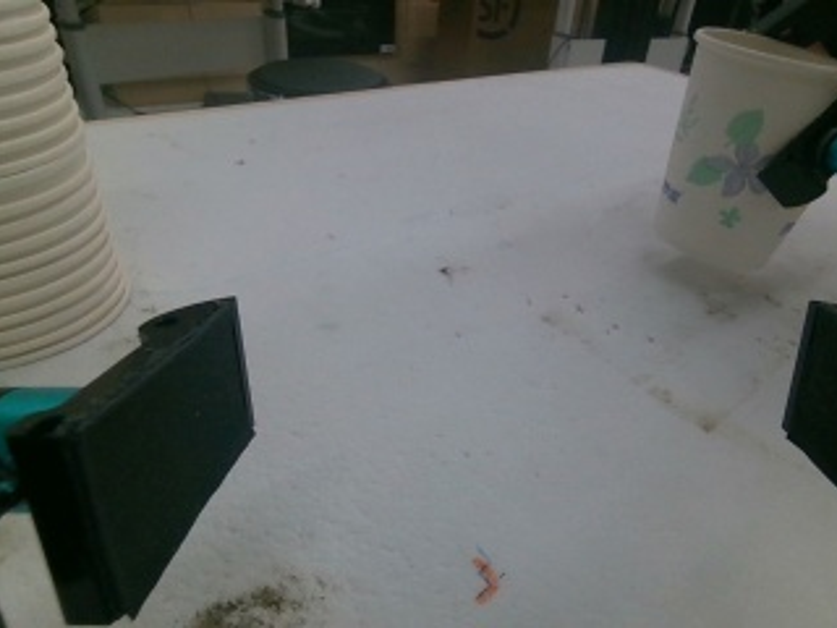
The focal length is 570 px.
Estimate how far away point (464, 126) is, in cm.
41.7
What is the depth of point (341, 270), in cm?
23.8
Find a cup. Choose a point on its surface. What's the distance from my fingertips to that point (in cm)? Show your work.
Where the fingertips would meet: at (514, 351), depth ≈ 11.4 cm
Cup: at (765, 85), depth ≈ 20.0 cm
Ahead = object depth - fingertip depth = 20.0 - 11.4 = 8.6 cm
Right of the fingertips ≈ 9.6 cm
Down from the fingertips ≈ -8.9 cm
Distance = √(ahead² + right² + down²) = √(8.6² + 9.6² + (-8.9)²) = 15.7 cm
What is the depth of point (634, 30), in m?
1.363
